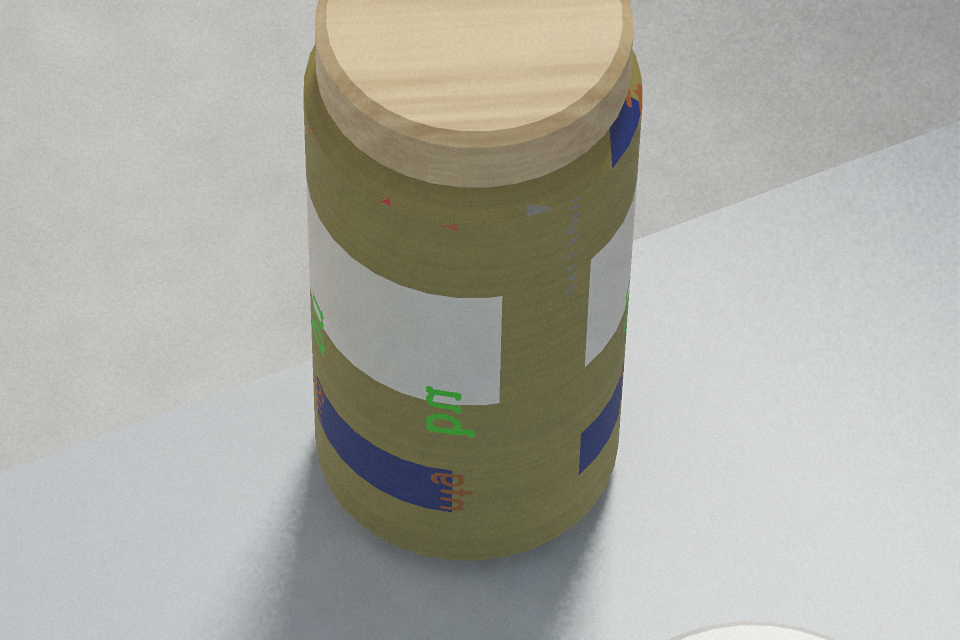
From the lens, the jar located at 470,262 is about seventy-two centimetres away.
From the lens, the point at 57,9 is about eighty-nine centimetres away.
From the lens, the point at 643,230 is about eighty-five centimetres away.
From the lens, the point at 107,103 is about eighty-seven centimetres away.
From the lens, the point at 398,138 is about seventy centimetres away.
From the lens, the point at 396,107 is about seventy centimetres away.
In this image, the depth of the point at 525,466 is roughly seventy-eight centimetres.
